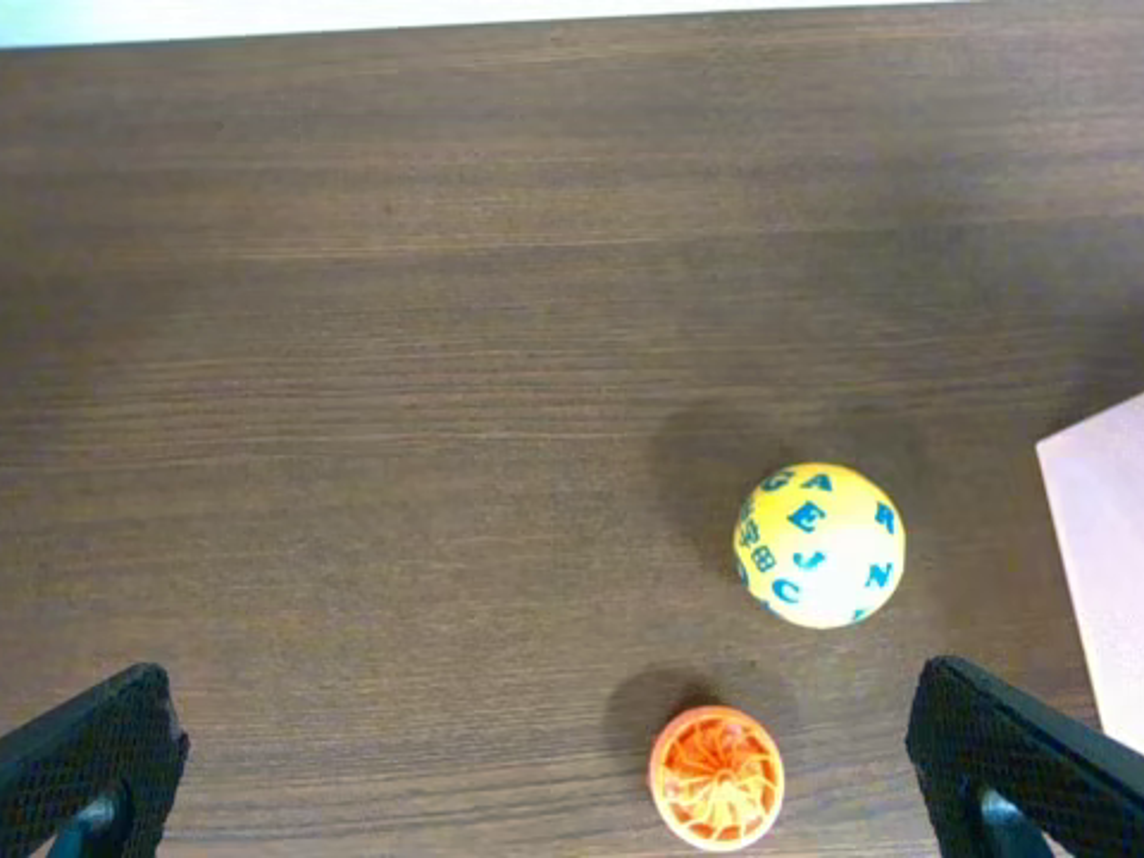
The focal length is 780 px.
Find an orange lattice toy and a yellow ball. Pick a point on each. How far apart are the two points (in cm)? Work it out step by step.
Orange lattice toy: at (718, 763), depth ≈ 29.8 cm
Yellow ball: at (818, 544), depth ≈ 29.0 cm
Difference across the image ≈ 9.3 cm
Depth difference = 29.8 − 29.0 = 0.8 cm
Straight-line distance = √(difference across the image² + depth difference²) = √(9.3² + 0.8²) = 9.3 cm
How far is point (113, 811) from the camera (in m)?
0.082
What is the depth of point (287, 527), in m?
0.356
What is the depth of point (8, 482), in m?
0.364
